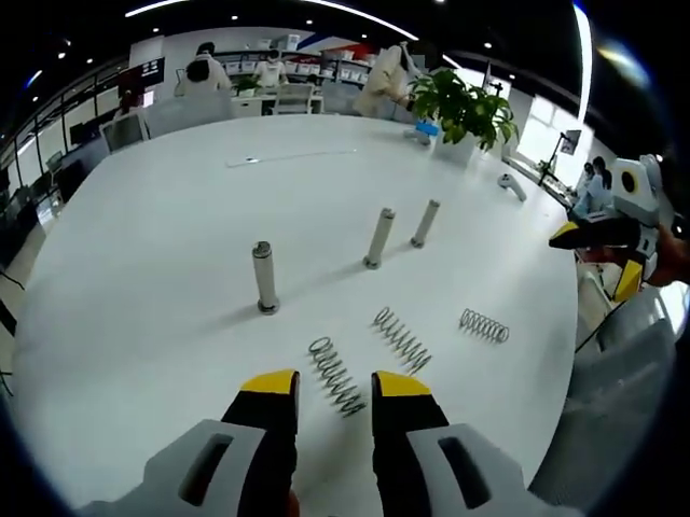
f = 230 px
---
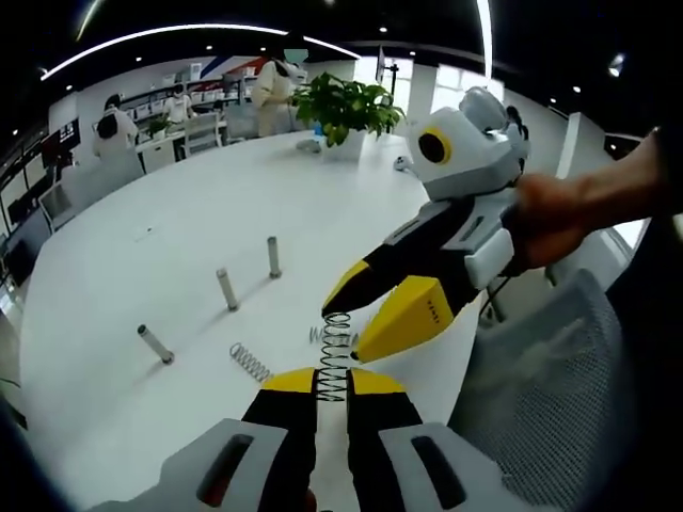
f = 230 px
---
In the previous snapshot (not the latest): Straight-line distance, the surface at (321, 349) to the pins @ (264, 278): 6.1 cm.
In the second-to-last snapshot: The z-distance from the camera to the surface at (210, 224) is 22.5 cm.
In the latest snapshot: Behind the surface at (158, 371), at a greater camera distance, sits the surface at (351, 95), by 39.5 cm.
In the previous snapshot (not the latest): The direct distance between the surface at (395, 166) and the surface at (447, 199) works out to 14.5 cm.
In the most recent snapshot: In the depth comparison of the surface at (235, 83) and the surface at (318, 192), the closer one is the surface at (318, 192).
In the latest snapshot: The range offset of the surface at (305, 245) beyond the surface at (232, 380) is 16.9 cm.
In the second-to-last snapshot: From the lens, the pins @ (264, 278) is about 13.5 cm away.
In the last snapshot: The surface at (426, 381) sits 19.6 cm from the camera.
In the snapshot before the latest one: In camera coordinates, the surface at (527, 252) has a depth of 30.5 cm.
